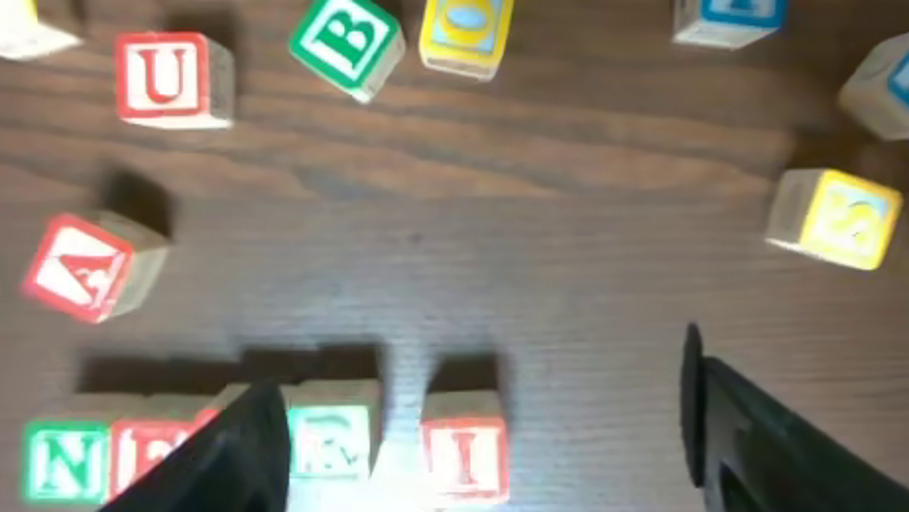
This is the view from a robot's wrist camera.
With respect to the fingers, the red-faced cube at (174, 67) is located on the left.
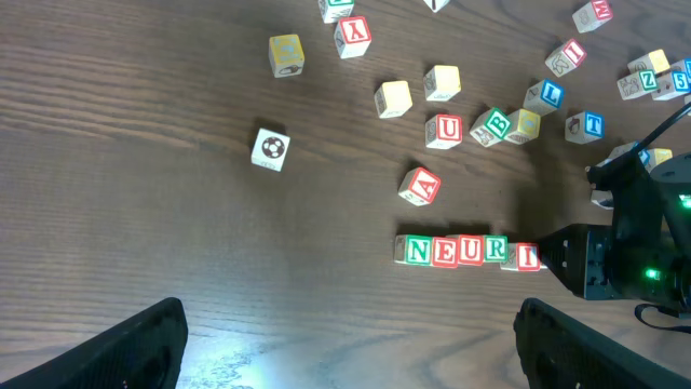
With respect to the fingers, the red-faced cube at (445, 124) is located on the right.
